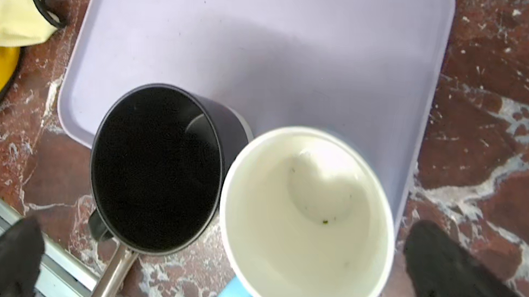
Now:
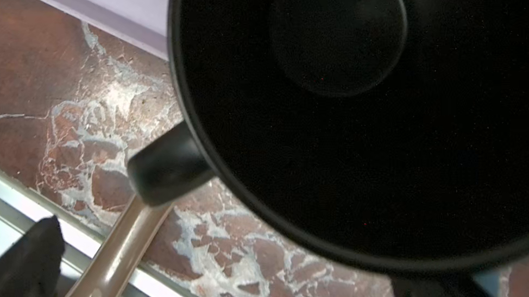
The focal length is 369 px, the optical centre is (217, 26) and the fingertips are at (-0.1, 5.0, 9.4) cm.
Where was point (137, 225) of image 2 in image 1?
[116, 271]
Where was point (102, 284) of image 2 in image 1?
out of view
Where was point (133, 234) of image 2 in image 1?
[114, 277]
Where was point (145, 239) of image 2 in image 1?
[119, 279]
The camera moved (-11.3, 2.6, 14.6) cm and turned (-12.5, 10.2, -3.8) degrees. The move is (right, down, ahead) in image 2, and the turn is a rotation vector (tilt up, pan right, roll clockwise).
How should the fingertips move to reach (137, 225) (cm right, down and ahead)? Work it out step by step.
Match in image 1: (116, 271)
Lens distortion: small
With the camera's turn undone = (116, 271) rotated by (12.5, -10.2, 3.8) degrees = (44, 171)
Shift in x = 44 - 137 = -93 px
Pixels from centre = 44 - 217 = -173 px
Depth = (focal length * move right - pixels from centre * move ahead) / shift = (369 * (-11.3) - (-173) * 14.6) / (-93) = (-4169.7 - (-2525.8)) / (-93) = -1643.9 / (-93) = 17.7 cm
Right of the camera ≈ -3.8 cm
Down from the camera ≈ 9.0 cm
Offset = (right, down, depth) - fingertips = (-3.8, 9.0, 17.7) - (-0.1, 5.0, 9.4) = (-3.7, 4.0, 8.3) cm
Between the fingers? no
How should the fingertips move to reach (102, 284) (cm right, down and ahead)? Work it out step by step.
Match in image 1: out of view, so can't triangulate
Depth by eye ≈ 17.2 cm
Right of the camera ≈ -5.4 cm
Down from the camera ≈ 11.3 cm
Offset = (right, down, depth) - fingertips = (-5.4, 11.3, 17.2) - (-0.1, 5.0, 9.4) = (-5.3, 6.3, 7.8) cm
Between the fingers? no
